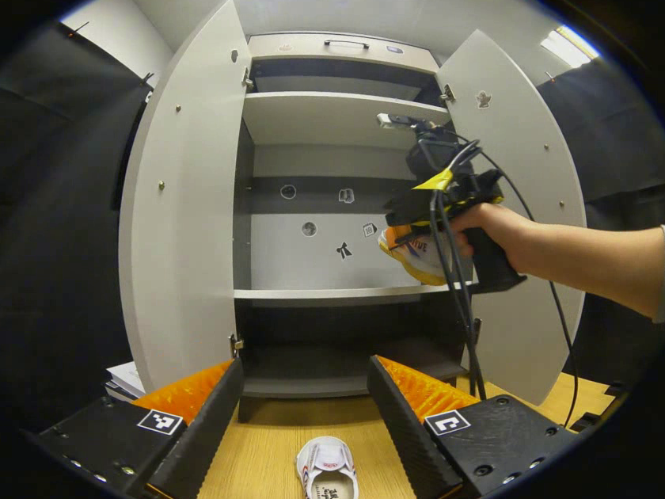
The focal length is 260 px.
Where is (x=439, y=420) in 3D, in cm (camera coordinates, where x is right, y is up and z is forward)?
(4.3, -7.4, 7.0)

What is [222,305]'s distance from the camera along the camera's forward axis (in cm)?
38.7

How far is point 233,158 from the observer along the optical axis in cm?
46.1

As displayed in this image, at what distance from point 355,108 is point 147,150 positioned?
0.545 meters

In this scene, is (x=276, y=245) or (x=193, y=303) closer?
(x=193, y=303)

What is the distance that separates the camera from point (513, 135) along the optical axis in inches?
13.20

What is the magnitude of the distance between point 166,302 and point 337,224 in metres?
0.589

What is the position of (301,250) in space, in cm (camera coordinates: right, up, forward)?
(-9.2, -0.4, 74.0)

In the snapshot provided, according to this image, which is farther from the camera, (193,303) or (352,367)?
(352,367)

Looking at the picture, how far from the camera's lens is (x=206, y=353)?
0.292 m

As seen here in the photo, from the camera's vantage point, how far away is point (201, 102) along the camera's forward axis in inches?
10.29

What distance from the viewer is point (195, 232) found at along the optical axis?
0.295 metres

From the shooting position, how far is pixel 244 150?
1.930ft

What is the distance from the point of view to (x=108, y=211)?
670mm

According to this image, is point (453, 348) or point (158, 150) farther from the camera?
point (453, 348)

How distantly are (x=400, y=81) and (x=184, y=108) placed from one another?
0.705 m

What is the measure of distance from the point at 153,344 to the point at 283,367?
0.417 m
